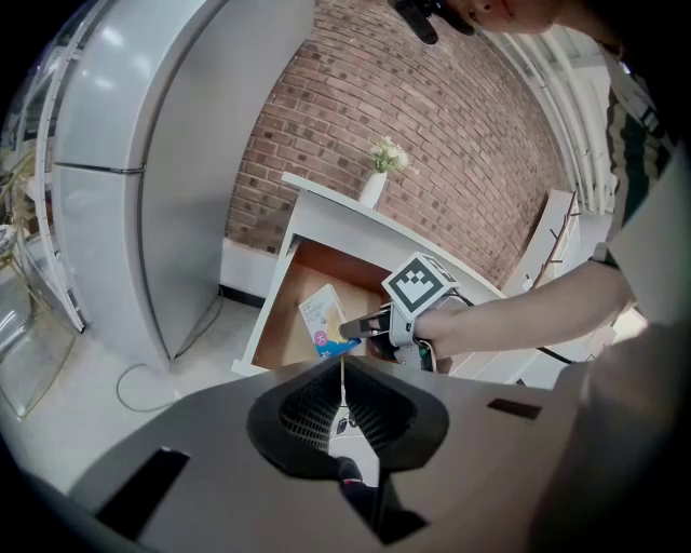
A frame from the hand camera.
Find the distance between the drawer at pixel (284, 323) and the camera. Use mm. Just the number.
308
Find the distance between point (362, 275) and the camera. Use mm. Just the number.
423
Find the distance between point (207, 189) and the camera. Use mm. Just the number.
403
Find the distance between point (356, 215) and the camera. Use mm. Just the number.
246
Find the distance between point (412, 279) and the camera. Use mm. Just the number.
203
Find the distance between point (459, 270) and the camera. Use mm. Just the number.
279
